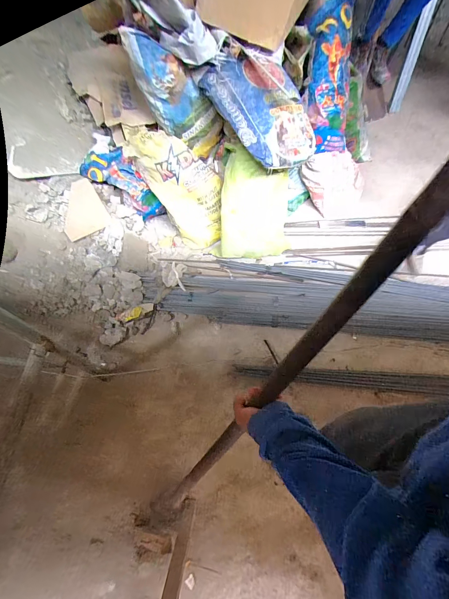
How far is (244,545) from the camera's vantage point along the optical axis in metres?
1.002

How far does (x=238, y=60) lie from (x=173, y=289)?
3.239ft

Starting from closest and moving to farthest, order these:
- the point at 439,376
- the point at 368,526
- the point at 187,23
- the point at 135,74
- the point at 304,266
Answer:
the point at 368,526 → the point at 187,23 → the point at 135,74 → the point at 439,376 → the point at 304,266

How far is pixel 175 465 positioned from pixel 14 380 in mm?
781

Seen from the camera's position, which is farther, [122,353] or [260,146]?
[122,353]

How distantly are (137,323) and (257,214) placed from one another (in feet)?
2.652

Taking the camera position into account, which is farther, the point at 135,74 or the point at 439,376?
the point at 439,376

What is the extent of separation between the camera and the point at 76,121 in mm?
1439

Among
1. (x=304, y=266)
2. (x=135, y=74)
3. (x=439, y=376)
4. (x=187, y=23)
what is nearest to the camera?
(x=187, y=23)

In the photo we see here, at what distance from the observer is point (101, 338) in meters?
1.318

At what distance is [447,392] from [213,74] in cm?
161.1

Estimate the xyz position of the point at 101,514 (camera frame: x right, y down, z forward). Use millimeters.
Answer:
(-448, 781, 1046)

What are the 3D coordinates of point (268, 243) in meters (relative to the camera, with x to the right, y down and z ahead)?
(0.239, -0.301, 1.556)

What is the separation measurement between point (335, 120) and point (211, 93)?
641 mm

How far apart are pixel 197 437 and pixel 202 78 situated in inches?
56.88

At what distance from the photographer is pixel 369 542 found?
0.916 feet

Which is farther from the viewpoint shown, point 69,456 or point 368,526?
point 69,456

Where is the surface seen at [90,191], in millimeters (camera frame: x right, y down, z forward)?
(-663, -533, 1420)

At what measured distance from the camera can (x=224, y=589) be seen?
94.0 centimetres

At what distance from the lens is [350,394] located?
47.83 inches

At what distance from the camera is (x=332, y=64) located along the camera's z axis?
130.9 centimetres

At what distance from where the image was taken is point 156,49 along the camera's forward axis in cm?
103.4

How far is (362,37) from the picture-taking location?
1.796 m
